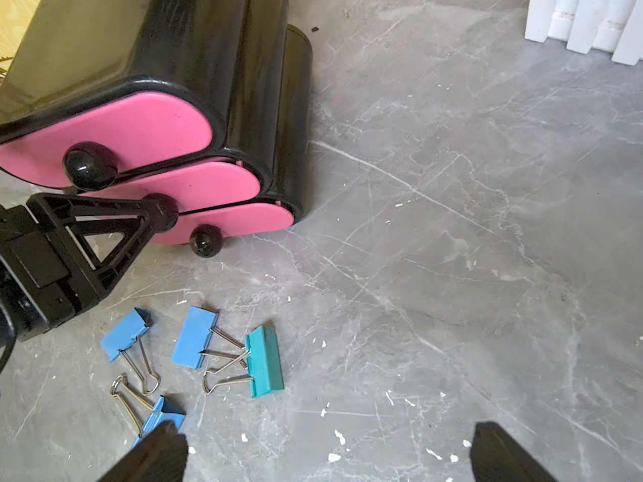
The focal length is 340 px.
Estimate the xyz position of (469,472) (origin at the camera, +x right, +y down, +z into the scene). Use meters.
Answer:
(0.098, 0.143, 0.224)

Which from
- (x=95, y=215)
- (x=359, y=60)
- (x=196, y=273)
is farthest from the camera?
(x=359, y=60)

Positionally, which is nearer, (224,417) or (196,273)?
(224,417)

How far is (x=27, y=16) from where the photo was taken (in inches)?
20.30

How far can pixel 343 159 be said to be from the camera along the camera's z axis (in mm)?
349

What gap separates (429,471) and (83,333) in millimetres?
387

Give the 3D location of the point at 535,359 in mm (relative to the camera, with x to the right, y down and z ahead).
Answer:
(146, 76, 233)

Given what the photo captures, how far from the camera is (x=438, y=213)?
29.4 cm

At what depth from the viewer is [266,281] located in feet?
1.086

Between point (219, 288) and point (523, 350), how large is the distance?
270 mm

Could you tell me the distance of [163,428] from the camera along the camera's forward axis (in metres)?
0.087

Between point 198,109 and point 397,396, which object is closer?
point 198,109

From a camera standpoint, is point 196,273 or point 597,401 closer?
point 597,401

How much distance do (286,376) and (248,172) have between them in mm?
161

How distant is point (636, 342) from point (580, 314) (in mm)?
32

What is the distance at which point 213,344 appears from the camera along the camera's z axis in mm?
327

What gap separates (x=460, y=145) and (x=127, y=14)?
0.891ft

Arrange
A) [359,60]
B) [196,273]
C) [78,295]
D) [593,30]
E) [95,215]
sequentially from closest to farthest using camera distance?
1. [78,295]
2. [95,215]
3. [593,30]
4. [196,273]
5. [359,60]

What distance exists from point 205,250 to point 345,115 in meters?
0.197

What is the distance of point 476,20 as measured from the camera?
0.352 m

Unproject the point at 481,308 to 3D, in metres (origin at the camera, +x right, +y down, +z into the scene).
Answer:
(0.120, 0.048, 0.256)

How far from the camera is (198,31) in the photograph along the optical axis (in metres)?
0.221

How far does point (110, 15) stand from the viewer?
23.0cm
